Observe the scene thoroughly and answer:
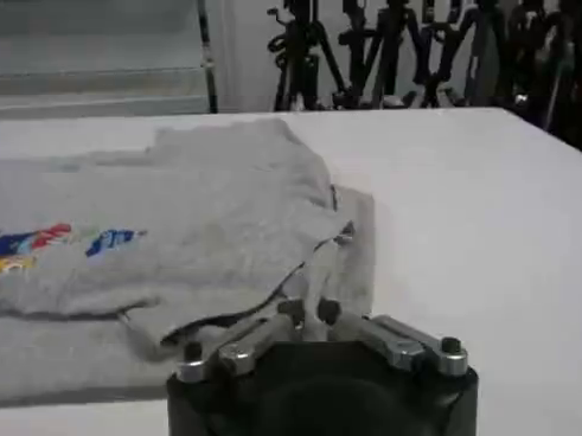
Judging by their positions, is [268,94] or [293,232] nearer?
[293,232]

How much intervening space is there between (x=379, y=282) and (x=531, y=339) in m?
0.094

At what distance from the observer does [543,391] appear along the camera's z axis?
0.189 m

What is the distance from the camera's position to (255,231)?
11.77 inches

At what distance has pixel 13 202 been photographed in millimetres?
378

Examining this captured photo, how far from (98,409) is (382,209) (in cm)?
26.0

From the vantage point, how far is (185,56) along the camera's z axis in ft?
4.165

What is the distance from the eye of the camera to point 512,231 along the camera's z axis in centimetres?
31.4

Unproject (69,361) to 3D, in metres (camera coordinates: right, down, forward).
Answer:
(-0.120, 0.078, 0.212)

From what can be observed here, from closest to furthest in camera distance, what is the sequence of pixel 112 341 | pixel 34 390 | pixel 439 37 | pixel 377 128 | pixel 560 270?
pixel 34 390
pixel 112 341
pixel 560 270
pixel 377 128
pixel 439 37

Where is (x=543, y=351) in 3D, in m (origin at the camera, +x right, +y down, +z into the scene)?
(0.140, 0.074, 0.210)

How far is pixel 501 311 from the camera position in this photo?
9.34 inches

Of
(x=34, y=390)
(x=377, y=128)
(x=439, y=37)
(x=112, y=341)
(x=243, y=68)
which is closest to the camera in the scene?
(x=34, y=390)

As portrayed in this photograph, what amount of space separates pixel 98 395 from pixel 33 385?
0.115 ft

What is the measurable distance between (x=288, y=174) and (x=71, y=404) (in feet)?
0.836

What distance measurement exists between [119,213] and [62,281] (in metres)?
0.097

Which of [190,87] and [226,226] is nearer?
[226,226]

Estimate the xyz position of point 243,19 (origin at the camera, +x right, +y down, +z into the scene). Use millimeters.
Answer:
(-161, -676, 1349)

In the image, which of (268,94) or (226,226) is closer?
(226,226)

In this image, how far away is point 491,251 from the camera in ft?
0.959

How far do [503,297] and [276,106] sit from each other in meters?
1.046

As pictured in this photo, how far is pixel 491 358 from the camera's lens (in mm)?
208

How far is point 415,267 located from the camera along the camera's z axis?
278mm
